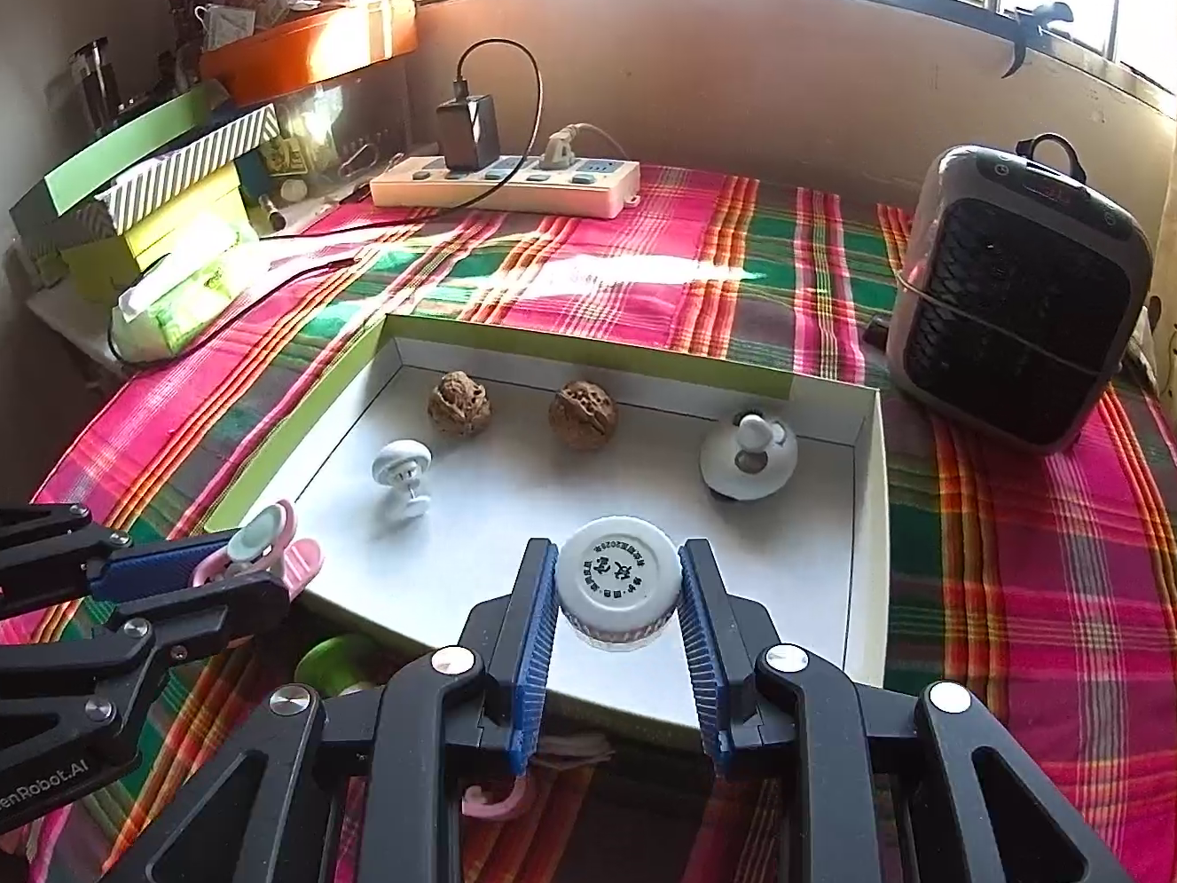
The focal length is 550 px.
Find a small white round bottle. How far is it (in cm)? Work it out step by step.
Location: (618, 585)
Opposite edges: (555, 583), (681, 583)
Size in the image = 681 - 555 = 126 px
Real size ≈ 2.6 cm
Depth = focal length · real size / size in the image = 550 · 2.6 / 126 = 11.3 cm
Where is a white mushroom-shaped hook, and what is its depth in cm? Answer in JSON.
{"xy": [401, 476], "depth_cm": 20.9}
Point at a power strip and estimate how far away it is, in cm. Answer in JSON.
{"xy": [517, 190], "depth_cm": 41.5}
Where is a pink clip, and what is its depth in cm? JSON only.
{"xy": [266, 539], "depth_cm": 12.8}
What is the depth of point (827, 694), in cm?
6.8
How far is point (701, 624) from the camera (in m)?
0.09
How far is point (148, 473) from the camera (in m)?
0.24
